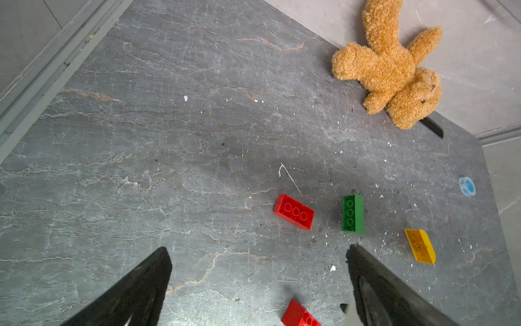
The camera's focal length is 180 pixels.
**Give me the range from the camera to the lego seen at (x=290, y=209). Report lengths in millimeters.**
Close to 299 millimeters.

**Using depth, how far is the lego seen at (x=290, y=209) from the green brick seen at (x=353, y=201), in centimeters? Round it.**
14 centimeters

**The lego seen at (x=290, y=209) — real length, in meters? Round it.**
It comes to about 0.07 meters.

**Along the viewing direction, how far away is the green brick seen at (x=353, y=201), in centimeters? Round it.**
Maybe 35 centimeters.

